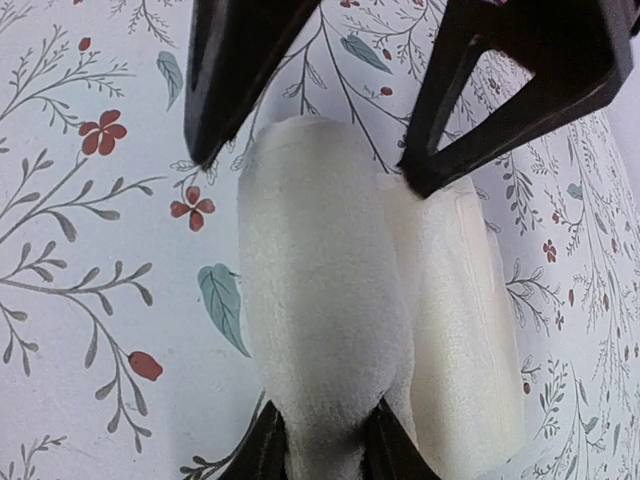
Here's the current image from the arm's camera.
pixel 74,119 depth - 99 millimeters
depth reading for pixel 197,391 - 95 millimeters
measured depth of pixel 569,270 - 195 millimeters
